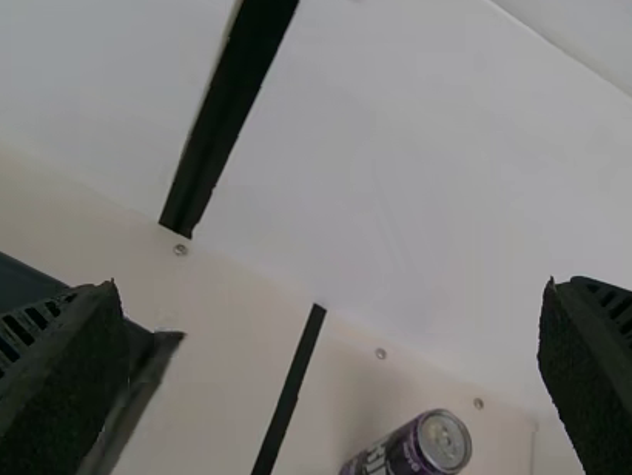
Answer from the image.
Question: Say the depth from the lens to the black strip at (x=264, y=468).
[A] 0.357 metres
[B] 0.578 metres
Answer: [B] 0.578 metres

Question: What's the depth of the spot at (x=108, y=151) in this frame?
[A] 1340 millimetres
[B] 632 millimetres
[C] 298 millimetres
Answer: [B] 632 millimetres

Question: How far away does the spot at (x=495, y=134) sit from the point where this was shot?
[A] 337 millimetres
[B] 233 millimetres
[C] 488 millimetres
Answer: [C] 488 millimetres

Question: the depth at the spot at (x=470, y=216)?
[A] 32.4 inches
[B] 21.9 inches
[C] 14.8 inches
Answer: [B] 21.9 inches

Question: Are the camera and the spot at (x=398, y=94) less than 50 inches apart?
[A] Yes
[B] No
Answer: [A] Yes

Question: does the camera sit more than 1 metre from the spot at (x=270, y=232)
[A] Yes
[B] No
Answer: [B] No

